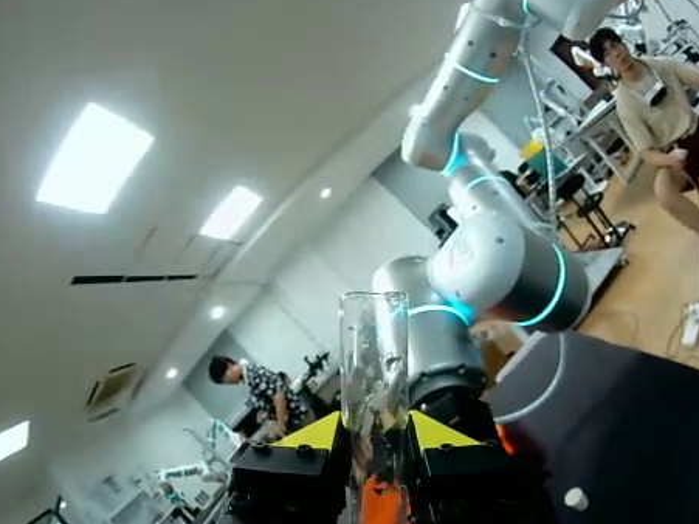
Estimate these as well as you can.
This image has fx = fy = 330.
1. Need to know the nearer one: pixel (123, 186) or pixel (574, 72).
pixel (123, 186)
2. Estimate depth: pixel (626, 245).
about 6.0 ft
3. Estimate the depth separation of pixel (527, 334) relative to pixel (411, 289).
about 4.3 ft
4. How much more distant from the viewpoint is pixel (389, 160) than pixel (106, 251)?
about 11.5 ft
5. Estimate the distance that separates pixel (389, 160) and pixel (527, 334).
about 14.2 ft
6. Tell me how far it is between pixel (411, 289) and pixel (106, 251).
about 7.9 ft
